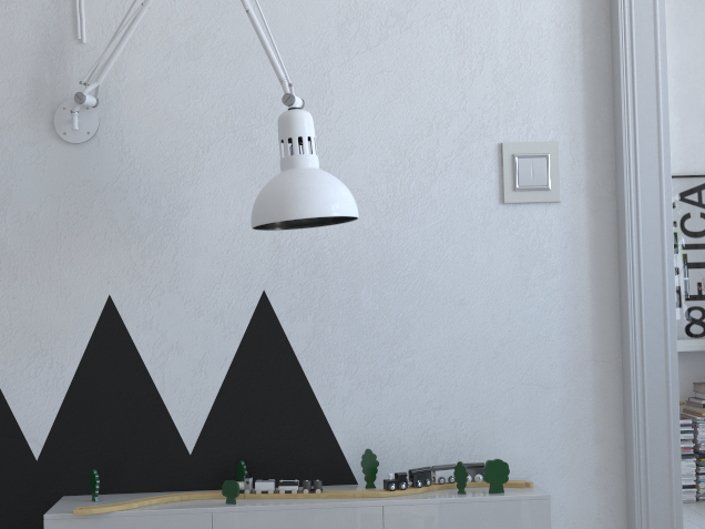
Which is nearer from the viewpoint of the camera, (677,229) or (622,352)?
(622,352)

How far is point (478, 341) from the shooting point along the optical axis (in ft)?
6.84

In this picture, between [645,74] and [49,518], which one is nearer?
[49,518]

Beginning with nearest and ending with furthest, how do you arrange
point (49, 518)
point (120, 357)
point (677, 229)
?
point (49, 518) → point (120, 357) → point (677, 229)

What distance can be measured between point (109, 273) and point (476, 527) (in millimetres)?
899

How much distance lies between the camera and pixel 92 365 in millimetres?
2015

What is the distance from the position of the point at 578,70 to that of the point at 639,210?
1.07 ft

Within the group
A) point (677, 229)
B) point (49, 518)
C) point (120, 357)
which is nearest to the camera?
point (49, 518)

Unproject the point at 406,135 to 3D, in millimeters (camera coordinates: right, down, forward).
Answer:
(113, -271, 2086)

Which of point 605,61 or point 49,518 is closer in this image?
point 49,518

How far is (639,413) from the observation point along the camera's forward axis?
206cm

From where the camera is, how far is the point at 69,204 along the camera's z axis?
6.63 ft

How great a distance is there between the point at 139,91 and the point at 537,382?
1035 mm

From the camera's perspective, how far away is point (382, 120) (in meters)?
2.08

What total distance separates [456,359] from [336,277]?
12.1 inches

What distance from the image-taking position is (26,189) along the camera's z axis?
6.61 ft

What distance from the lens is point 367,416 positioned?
2057mm

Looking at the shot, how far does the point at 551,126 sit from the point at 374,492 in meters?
0.85

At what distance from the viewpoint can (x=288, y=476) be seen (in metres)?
2.04

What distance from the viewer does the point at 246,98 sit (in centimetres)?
206

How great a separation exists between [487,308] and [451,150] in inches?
13.5

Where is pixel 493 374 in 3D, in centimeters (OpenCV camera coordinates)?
(30, 23, 208)

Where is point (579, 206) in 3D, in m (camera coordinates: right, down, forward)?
(0.48, -0.12, 2.11)
